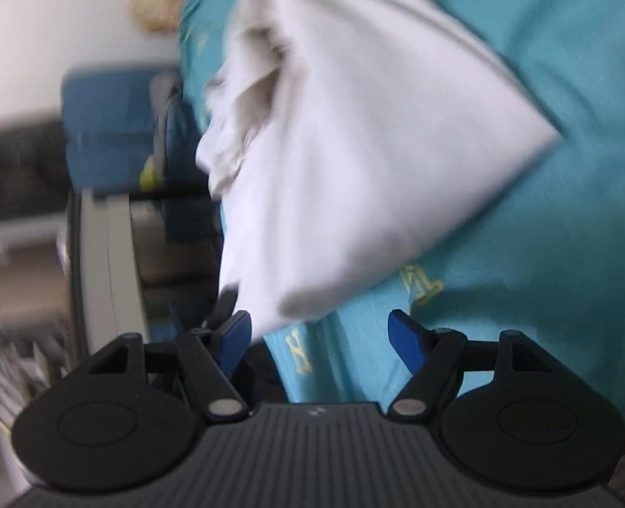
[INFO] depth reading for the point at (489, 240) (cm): 14
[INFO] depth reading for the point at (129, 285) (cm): 75
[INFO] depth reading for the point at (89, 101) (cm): 103
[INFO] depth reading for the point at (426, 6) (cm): 12
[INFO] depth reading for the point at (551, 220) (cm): 11
